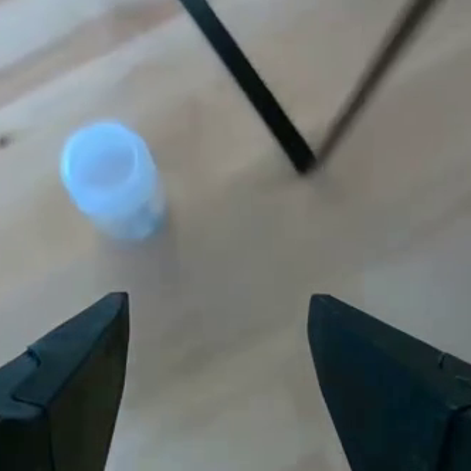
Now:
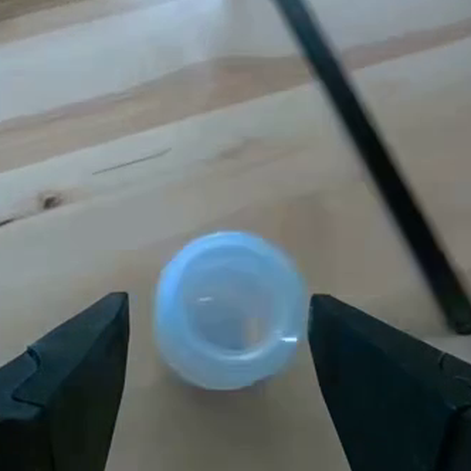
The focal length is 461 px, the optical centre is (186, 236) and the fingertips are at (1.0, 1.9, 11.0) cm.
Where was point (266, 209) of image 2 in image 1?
[156, 115]
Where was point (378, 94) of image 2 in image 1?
[231, 13]
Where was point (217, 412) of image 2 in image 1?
[141, 259]
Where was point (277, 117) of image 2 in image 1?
[161, 45]
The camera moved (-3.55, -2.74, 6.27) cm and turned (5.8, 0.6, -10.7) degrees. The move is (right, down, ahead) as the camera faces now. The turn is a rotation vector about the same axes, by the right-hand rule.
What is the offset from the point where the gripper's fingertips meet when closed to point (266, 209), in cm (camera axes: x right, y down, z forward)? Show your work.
Match in image 1: (156, 115)
Lens distortion: small
Corrected for the turn = (156, 115) rotated by (-5.8, -0.6, 10.7) degrees = (170, 160)
Shift in x = 170 - 266 = -96 px
Pixels from centre = 170 - 186 = -16 px
Depth = (focal length · move right - pixels from centre · move ahead) / shift = (461 · (-3.55) - (-16) · 6.27) / (-96) = (-1636.55 - (-100.32)) / (-96) = -1536.23 / (-96) = 16.0 cm
Right of the camera = (x - centre x) · depth / focal length = (266 - 186) · 16.0 / 461 = 2.8 cm
Down from the camera = (y - centre y) · depth / focal length = (209 - 236) · 16.0 / 461 = -0.9 cm
From the fingertips = (right, down, depth) - fingertips = (2.8, -0.9, 16.0) - (1.0, 1.9, 11.0) = (1.8, -2.8, 5.0) cm
If I closed now, would that point be between the fingertips? no
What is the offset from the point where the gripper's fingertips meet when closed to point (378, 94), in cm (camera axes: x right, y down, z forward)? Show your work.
Match in image 1: (231, 13)
Lens distortion: small
Corrected for the turn = (231, 13) rotated by (-5.8, -0.6, 10.7) degrees = (259, 79)
Shift in x = 259 - 378 = -119 px
Pixels from centre = 259 - 186 = 73 px
Depth = (focal length · move right - pixels from centre · move ahead) / shift = (461 · (-3.55) - 73 · 6.27) / (-119) = (-1636.55 - 457.71) / (-119) = -2094.26 / (-119) = 17.6 cm
Right of the camera = (x - centre x) · depth / focal length = (378 - 186) · 17.6 / 461 = 7.3 cm
Down from the camera = (y - centre y) · depth / focal length = (94 - 236) · 17.6 / 461 = -5.4 cm
From the fingertips = (right, down, depth) - fingertips = (7.3, -5.4, 17.6) - (1.0, 1.9, 11.0) = (6.3, -7.3, 6.6) cm
If I closed now, would that point be between the fingertips? no
